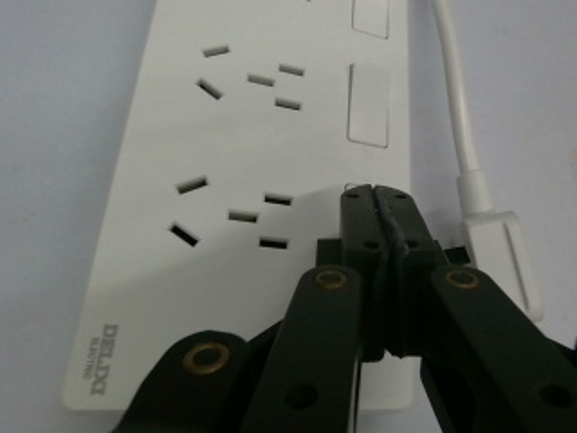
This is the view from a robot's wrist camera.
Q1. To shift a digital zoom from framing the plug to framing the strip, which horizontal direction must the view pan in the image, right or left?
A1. Left.

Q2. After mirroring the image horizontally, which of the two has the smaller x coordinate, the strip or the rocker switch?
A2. The rocker switch.

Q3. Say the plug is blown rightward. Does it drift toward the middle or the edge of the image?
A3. The edge.

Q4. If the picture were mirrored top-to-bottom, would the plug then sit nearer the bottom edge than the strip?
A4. No.

